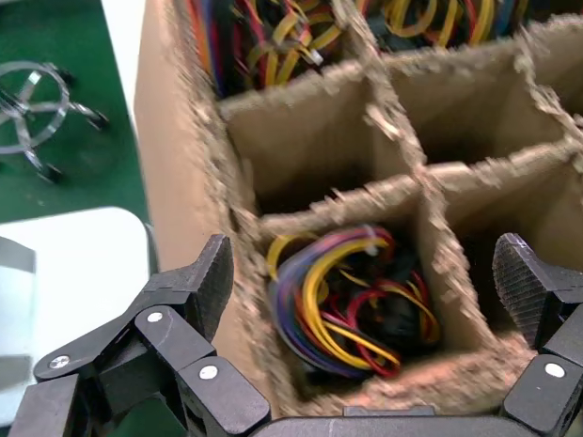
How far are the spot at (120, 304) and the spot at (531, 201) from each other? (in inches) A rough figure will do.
I'd say 52 inches.

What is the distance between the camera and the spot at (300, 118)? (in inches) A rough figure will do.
Depth: 10 inches.

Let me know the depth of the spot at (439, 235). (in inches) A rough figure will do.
Approximately 8 inches.

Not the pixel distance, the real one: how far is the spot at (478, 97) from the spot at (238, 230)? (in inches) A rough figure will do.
Estimated: 7 inches.

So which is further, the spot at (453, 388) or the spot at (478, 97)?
Probably the spot at (478, 97).

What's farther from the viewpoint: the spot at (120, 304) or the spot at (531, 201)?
The spot at (120, 304) is more distant.

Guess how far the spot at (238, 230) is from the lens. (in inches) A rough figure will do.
8 inches from the camera.

